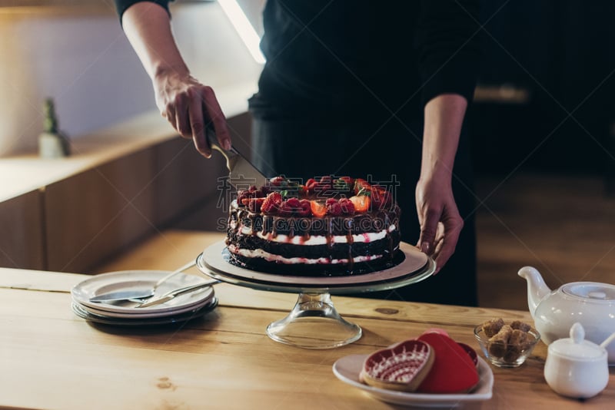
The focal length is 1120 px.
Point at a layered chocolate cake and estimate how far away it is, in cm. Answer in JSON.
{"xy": [314, 227], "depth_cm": 150.5}
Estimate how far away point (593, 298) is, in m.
1.444
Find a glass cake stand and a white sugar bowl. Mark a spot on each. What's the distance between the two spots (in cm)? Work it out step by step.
Glass cake stand: pixel (317, 294), depth ≈ 149.6 cm
White sugar bowl: pixel (576, 365), depth ≈ 132.7 cm
Offset across the image ≈ 31.6 cm
Depth offset = 149.6 − 132.7 = 16.9 cm
Straight-line distance = √(offset across the image² + depth offset²) = √(31.6² + 16.9²) = 35.8 cm
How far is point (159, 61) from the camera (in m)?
1.733
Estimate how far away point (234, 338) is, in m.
1.513
